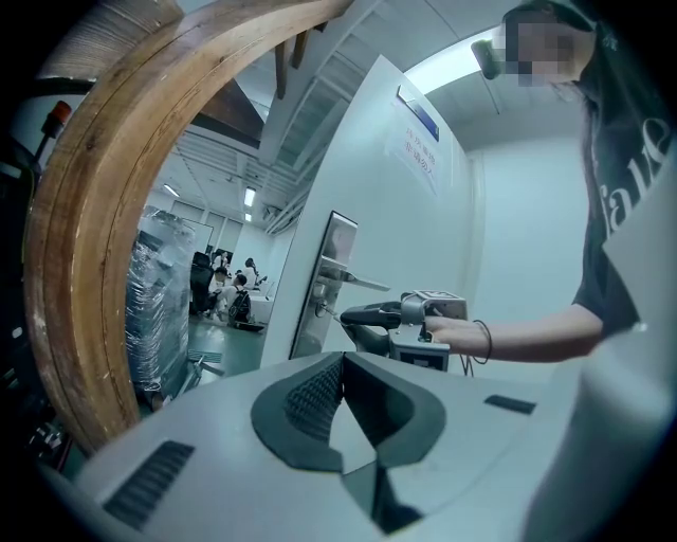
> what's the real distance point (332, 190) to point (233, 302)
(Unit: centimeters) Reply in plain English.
It's about 291.2cm.
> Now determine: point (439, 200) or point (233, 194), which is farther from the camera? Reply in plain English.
Point (233, 194) is deeper.
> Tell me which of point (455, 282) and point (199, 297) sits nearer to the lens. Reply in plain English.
Closer: point (455, 282)
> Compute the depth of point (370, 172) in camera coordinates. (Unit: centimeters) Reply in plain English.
That's 37.9cm.
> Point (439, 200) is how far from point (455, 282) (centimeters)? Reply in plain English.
roughly 40.3cm
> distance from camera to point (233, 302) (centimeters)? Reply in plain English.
The depth is 246.1cm.
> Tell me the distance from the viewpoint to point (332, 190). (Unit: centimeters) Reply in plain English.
Somewhere near 33.3cm.
